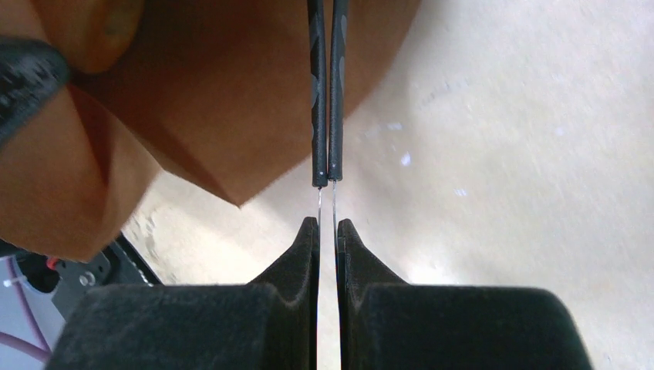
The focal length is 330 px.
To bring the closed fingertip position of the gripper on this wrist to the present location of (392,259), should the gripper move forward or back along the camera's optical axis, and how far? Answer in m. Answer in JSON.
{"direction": "forward", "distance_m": 0.068}

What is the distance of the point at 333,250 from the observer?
10.3 centimetres

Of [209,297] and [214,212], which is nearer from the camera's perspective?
[209,297]

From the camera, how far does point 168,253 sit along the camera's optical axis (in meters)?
0.295

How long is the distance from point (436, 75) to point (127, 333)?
197mm

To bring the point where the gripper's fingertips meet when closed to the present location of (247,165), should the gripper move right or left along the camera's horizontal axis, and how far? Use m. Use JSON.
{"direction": "left", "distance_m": 0.039}

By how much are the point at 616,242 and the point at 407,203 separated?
0.358 feet

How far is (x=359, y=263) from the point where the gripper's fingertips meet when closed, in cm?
5.9

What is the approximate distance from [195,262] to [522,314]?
0.951 ft

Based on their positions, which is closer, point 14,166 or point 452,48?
point 14,166

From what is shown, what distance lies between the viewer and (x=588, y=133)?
16.9 centimetres

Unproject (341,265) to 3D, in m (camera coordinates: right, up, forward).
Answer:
(0.002, -0.021, 0.094)

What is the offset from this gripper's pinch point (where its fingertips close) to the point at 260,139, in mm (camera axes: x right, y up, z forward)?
(-34, 40, 14)

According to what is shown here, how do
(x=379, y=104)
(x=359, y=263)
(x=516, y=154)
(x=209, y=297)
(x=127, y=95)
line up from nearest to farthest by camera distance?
(x=209, y=297) < (x=359, y=263) < (x=127, y=95) < (x=516, y=154) < (x=379, y=104)

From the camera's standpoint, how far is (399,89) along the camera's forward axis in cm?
20.2

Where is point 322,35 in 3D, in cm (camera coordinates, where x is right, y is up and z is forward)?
(-0.4, 5.9, 12.7)

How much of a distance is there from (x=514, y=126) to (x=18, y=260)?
0.516 m

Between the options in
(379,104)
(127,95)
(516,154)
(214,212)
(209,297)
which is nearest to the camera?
(209,297)

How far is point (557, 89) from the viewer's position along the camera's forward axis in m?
0.171

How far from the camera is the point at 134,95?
6.15 inches

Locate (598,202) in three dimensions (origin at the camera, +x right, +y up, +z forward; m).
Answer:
(0.138, -0.007, 0.171)

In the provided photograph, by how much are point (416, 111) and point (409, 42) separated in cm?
4.0

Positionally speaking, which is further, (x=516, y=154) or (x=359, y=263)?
(x=516, y=154)

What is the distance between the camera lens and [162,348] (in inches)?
1.20

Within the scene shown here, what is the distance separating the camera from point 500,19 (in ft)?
0.581

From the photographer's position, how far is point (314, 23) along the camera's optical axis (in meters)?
0.126
